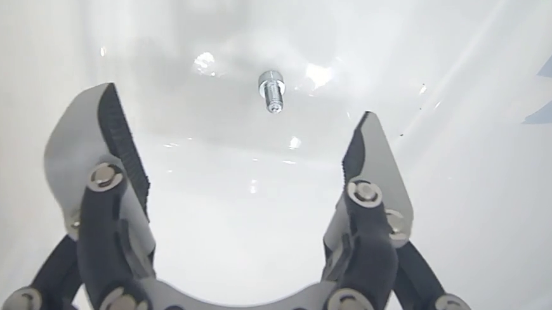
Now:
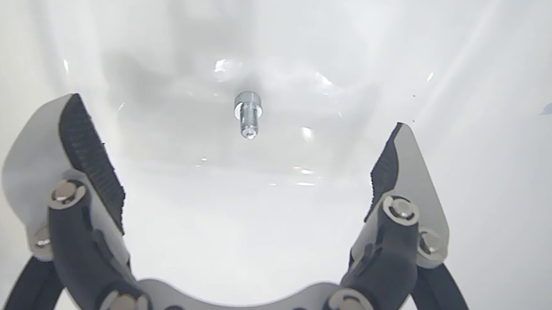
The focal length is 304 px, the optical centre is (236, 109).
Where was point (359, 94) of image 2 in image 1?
[374, 79]
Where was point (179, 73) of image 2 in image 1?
[209, 48]
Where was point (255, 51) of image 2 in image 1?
[284, 31]
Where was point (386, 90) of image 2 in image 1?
[398, 77]
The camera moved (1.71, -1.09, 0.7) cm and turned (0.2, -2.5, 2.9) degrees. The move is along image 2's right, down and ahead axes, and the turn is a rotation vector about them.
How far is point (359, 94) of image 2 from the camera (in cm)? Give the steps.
In image 1: (374, 79)
Lens distortion: small
Corrected for the turn = (374, 79) rotated by (-0.2, 2.5, -2.9) degrees = (389, 72)
Shift in x = 389 - 359 = 30 px
Pixels from centre = 389 - 236 = 153 px
Depth = (focal length × move right - pixels from centre × move ahead) / shift = (304 × 1.71 - 153 × 0.7) / 30 = (519.84 - 107.1) / 30 = 412.74 / 30 = 13.8 cm
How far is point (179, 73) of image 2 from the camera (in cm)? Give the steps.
In image 1: (209, 48)
Lens distortion: small
Corrected for the turn = (209, 48) rotated by (-0.2, 2.5, -2.9) degrees = (219, 50)
Shift in x = 219 - 179 = 40 px
Pixels from centre = 219 - 236 = -17 px
Depth = (focal length × move right - pixels from centre × move ahead) / shift = (304 × 1.71 - (-17) × 0.7) / 40 = (519.84 - (-11.9)) / 40 = 531.74 / 40 = 13.3 cm
